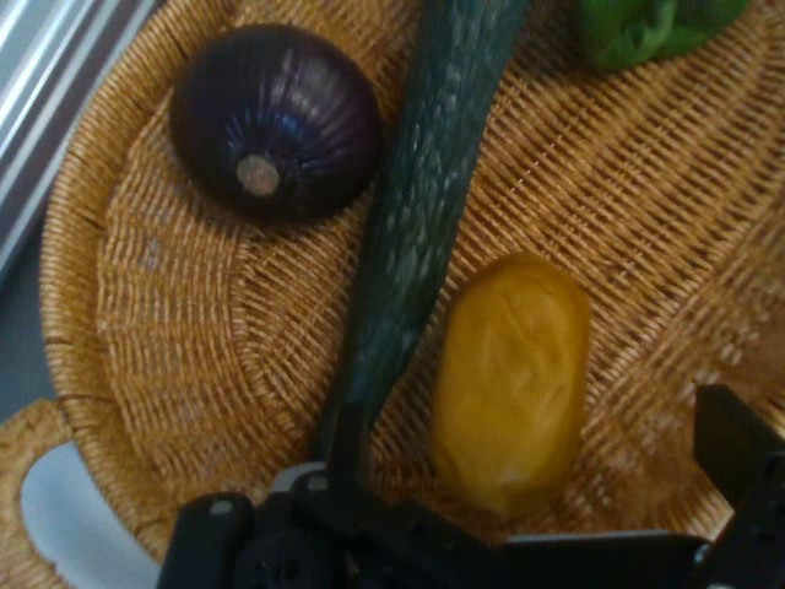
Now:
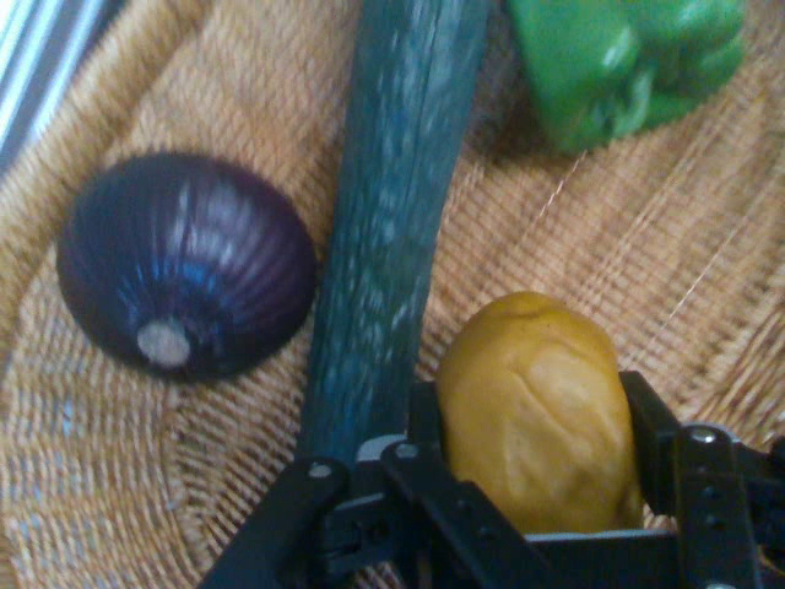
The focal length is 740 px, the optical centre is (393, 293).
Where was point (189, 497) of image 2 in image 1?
[249, 334]
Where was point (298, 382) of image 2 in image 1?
[353, 246]
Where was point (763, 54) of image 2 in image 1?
[770, 6]
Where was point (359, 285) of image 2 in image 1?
[422, 146]
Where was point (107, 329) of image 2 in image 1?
[212, 158]
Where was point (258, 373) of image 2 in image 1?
[318, 235]
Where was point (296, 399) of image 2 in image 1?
[350, 259]
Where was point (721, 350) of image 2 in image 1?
[714, 244]
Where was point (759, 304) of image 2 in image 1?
[749, 209]
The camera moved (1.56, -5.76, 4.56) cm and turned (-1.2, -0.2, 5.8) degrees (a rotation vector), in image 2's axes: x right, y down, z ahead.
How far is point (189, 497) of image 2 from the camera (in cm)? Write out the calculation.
Same point in image 1: (249, 334)
Lens distortion: small
With the camera's turn undone = (249, 334) rotated by (1.2, 0.2, -5.8) degrees = (256, 333)
Parallax in y = 333 - 497 = -164 px
Pixels from centre = 333 - 293 = 40 px
Depth = (focal length × move down - pixels from centre × move ahead) / parallax = (740 × (-5.76) - 40 × 4.56) / (-164) = (-4262.4 - 182.4) / (-164) = -4444.8 / (-164) = 27.1 cm
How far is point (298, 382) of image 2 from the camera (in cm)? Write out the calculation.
Same point in image 1: (353, 246)
Lens distortion: small
With the camera's turn undone = (353, 246) rotated by (1.2, 0.2, -5.8) degrees = (350, 235)
Parallax in y = 235 - 382 = -147 px
Pixels from centre = 235 - 293 = -58 px
Depth = (focal length × move down - pixels from centre × move ahead) / parallax = (740 × (-5.76) - (-58) × 4.56) / (-147) = (-4262.4 - (-264.48)) / (-147) = -3997.92 / (-147) = 27.2 cm
